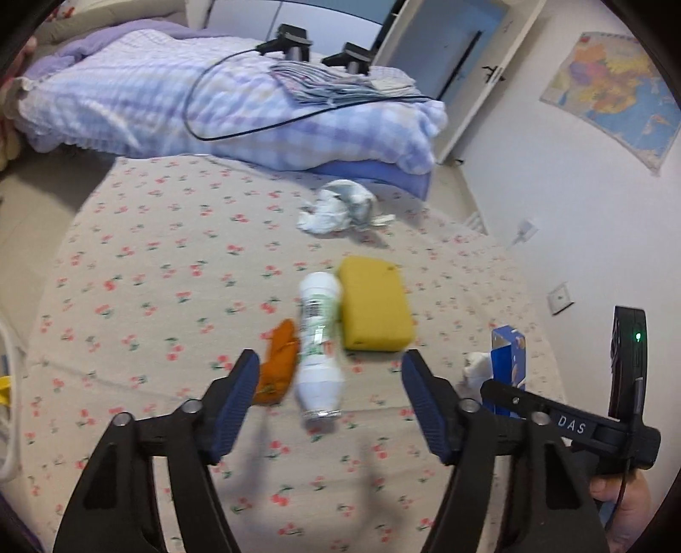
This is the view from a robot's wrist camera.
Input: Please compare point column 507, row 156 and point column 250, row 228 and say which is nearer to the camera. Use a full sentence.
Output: From the camera's viewpoint, the closer of point column 507, row 156 and point column 250, row 228 is point column 250, row 228.
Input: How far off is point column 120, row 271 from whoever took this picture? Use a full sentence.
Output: The range from the camera to point column 120, row 271 is 0.184 m.
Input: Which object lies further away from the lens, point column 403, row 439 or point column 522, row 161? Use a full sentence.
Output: Of point column 403, row 439 and point column 522, row 161, the one with the larger depth is point column 522, row 161.
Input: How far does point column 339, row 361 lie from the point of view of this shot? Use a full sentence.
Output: From the viewpoint of this photo, point column 339, row 361 is 0.219 m away.
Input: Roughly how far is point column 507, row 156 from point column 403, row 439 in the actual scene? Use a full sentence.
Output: Measured in 3D, the distance from point column 507, row 156 to point column 403, row 439 is 1.708 m.
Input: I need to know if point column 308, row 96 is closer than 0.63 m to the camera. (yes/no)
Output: yes
